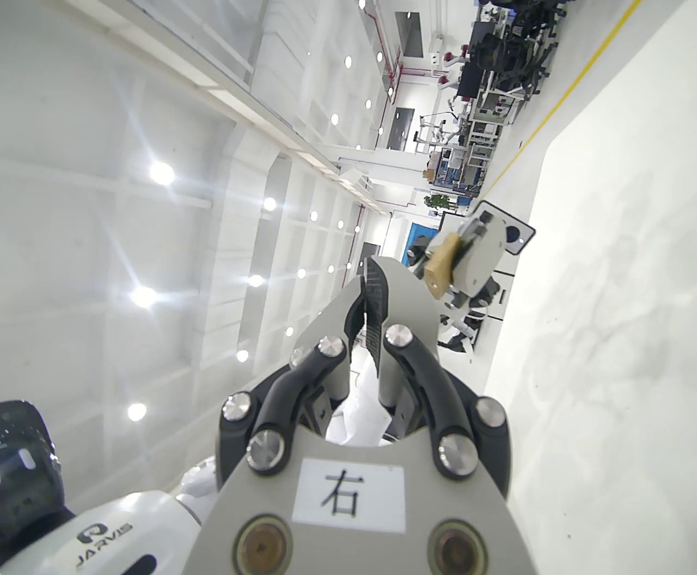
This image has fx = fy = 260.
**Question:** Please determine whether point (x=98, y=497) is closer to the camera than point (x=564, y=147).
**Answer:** no

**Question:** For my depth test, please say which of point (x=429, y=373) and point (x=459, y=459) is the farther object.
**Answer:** point (x=429, y=373)

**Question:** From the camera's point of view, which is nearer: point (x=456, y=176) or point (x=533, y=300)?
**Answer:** point (x=533, y=300)

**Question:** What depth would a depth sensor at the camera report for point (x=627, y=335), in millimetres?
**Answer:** 237 mm

